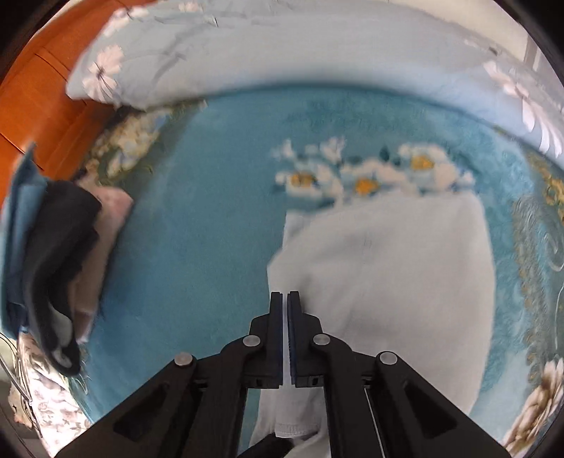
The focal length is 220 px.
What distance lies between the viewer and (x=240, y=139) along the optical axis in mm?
252

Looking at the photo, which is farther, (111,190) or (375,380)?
(111,190)

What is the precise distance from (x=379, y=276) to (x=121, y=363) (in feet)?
0.973

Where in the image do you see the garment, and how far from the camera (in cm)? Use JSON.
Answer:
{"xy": [388, 282], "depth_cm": 13.7}

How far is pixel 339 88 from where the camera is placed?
0.817 feet

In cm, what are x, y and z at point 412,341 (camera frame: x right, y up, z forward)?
(9.3, -7.0, 11.9)

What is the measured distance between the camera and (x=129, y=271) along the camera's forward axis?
0.728 feet

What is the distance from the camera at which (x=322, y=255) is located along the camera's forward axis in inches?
5.93

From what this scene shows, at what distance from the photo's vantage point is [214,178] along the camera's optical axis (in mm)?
238

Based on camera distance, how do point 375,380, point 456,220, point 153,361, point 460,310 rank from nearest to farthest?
point 375,380
point 460,310
point 456,220
point 153,361

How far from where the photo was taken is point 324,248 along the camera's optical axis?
0.152 metres

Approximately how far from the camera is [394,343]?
12.3 cm

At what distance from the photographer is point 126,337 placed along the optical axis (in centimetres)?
19.1

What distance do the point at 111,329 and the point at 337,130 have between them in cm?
37.6

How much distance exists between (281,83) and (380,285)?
0.323 m

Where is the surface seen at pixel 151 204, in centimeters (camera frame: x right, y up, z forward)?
(-17.7, 5.2, 25.3)

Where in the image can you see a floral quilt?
(282, 46)

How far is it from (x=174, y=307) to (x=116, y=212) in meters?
0.184

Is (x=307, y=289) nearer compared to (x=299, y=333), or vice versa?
(x=299, y=333)
